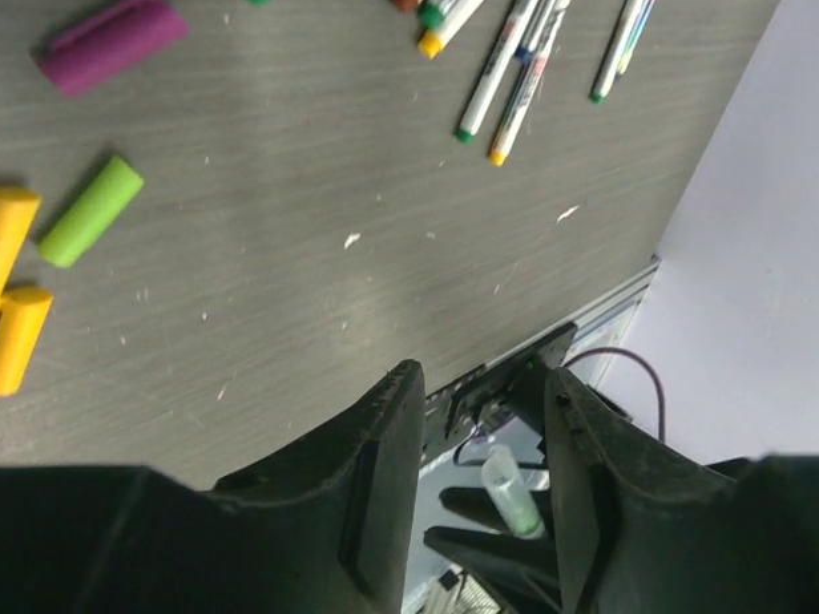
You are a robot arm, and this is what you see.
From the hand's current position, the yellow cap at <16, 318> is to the left.
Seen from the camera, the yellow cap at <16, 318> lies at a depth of 8 in.
